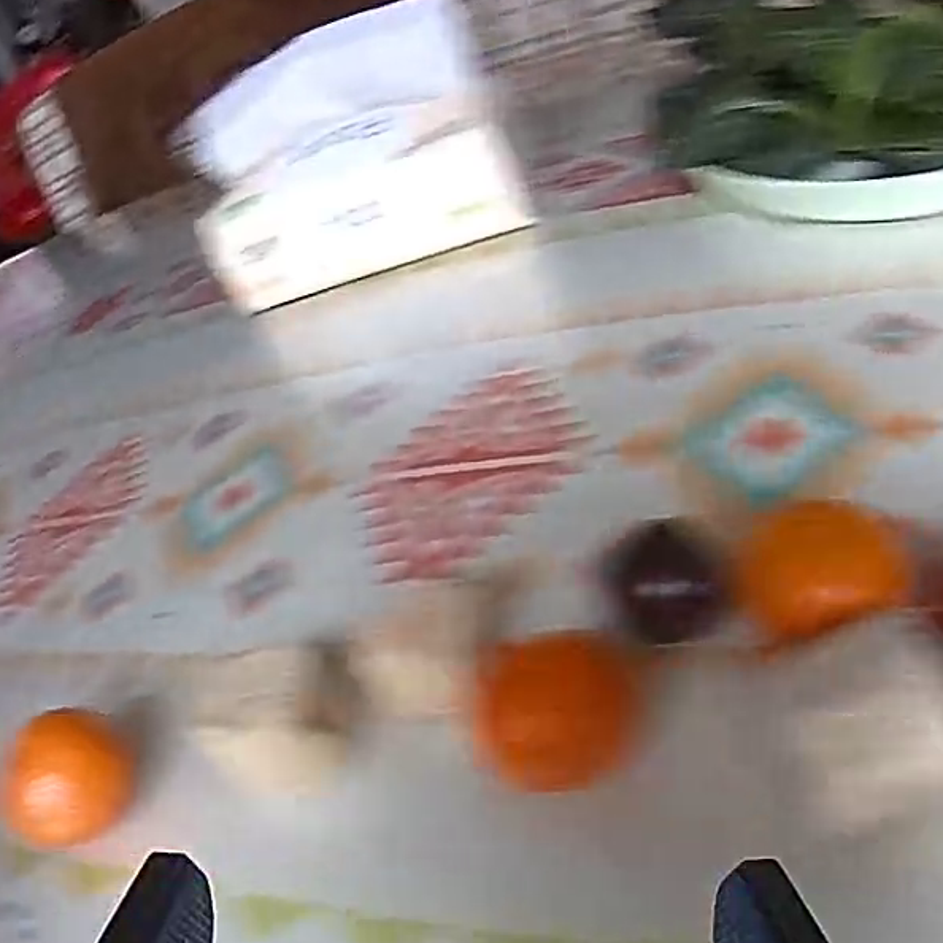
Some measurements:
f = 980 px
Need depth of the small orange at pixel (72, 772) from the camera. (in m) 0.231 metres.
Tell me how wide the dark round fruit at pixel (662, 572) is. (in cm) 2.5 centimetres.
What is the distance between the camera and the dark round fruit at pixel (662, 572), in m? 0.205 metres.
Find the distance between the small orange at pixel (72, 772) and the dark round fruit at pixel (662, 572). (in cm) 15.1 centimetres.
